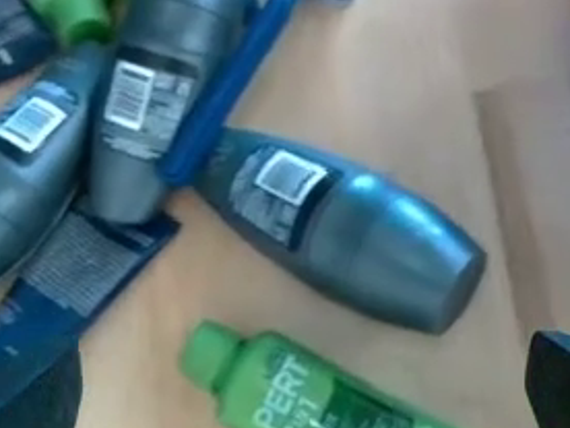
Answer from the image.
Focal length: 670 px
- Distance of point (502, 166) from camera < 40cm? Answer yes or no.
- yes
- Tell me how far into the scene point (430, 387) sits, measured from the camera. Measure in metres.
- 0.24m
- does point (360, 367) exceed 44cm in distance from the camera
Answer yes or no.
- no
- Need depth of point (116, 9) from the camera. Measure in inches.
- 12in
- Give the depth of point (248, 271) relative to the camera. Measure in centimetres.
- 26cm
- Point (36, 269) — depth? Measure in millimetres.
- 254mm
